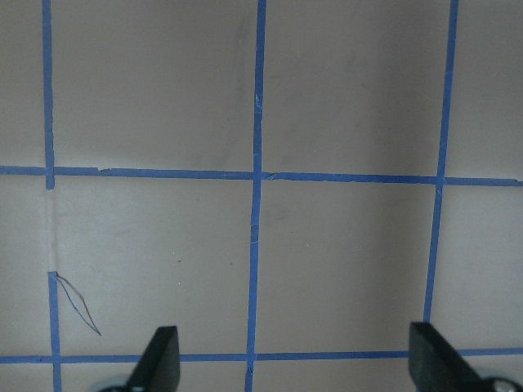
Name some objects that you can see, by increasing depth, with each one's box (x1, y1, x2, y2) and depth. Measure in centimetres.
1. blue tape: [0, 166, 47, 176]; 44.5 cm
2. blue tape: [42, 0, 55, 189]; 45.1 cm
3. blue tape: [48, 271, 61, 392]; 46.6 cm
4. blue tape: [244, 0, 266, 392]; 47.1 cm
5. blue tape: [0, 356, 54, 364]; 47.3 cm
6. blue tape: [60, 355, 141, 363]; 48.4 cm
7. blue tape: [445, 177, 523, 187]; 49.3 cm
8. blue tape: [180, 354, 247, 362]; 49.7 cm
9. blue tape: [257, 351, 409, 361]; 51.6 cm
10. blue tape: [458, 347, 523, 356]; 53.1 cm

